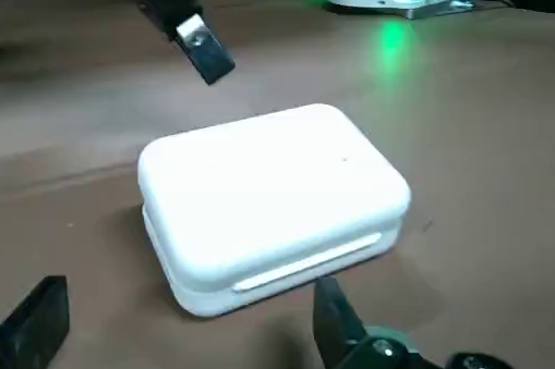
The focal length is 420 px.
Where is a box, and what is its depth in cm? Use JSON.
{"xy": [265, 204], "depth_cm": 16.7}
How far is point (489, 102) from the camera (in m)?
0.344
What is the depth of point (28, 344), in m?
0.112
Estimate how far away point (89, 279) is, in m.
0.192
